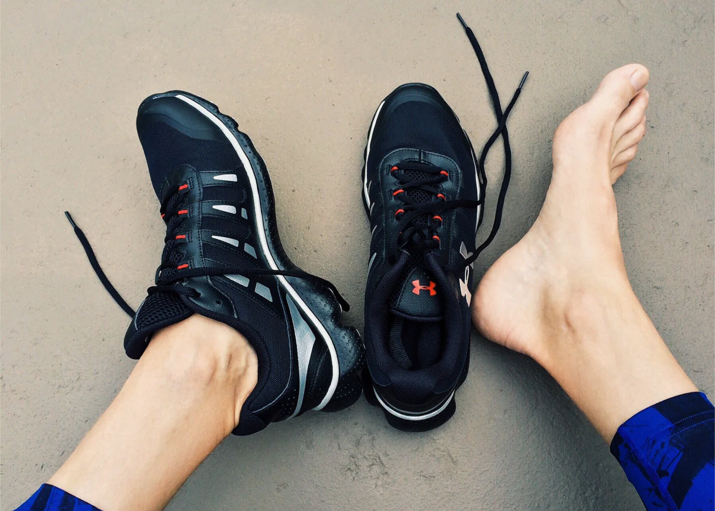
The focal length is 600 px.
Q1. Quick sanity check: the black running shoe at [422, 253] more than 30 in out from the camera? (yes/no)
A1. no

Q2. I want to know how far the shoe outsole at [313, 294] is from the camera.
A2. 18.3 in

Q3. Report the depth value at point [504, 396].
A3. 19.4 in

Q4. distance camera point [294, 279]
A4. 18.3 in

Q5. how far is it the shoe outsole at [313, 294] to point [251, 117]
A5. 6.9 in

